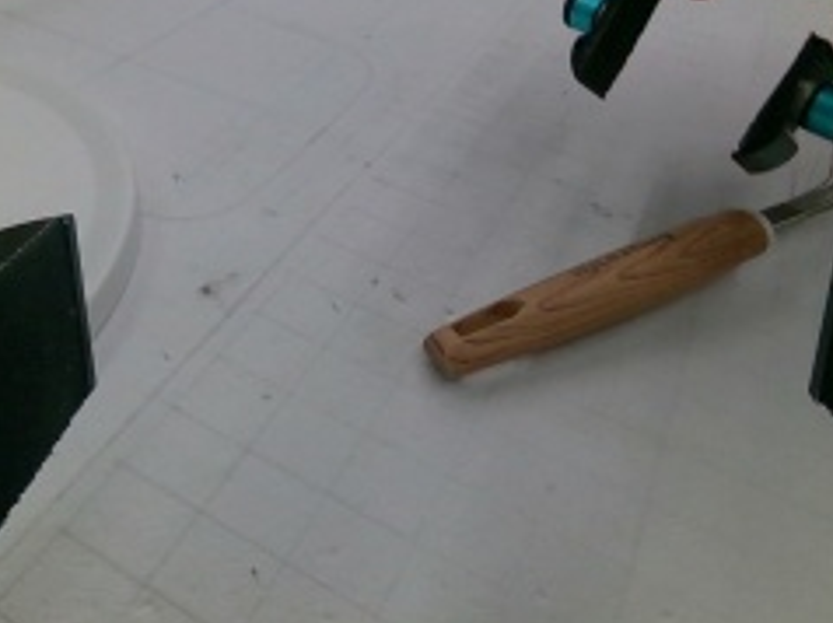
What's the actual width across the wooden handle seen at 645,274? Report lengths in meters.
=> 0.018 meters.
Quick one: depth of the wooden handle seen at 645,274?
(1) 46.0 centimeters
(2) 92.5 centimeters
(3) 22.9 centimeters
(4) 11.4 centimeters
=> (3) 22.9 centimeters
